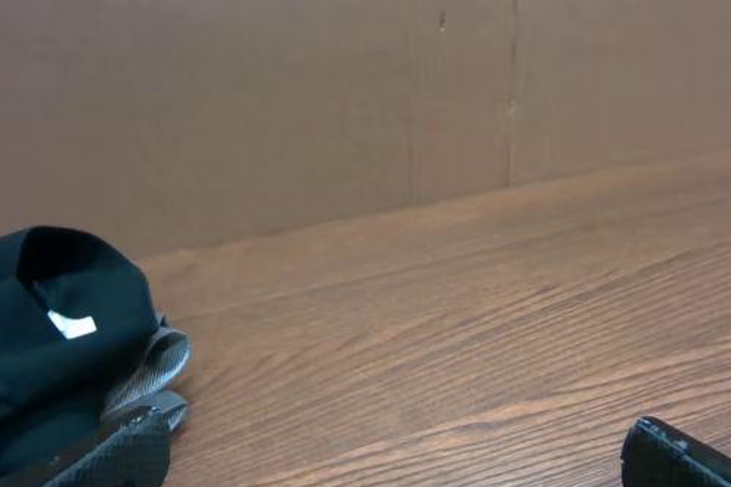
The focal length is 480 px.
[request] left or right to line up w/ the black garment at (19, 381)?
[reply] left
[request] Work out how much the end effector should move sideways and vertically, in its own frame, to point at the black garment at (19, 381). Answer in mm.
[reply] left: 176 mm; down: 73 mm
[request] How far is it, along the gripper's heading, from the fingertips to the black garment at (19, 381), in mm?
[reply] 102 mm
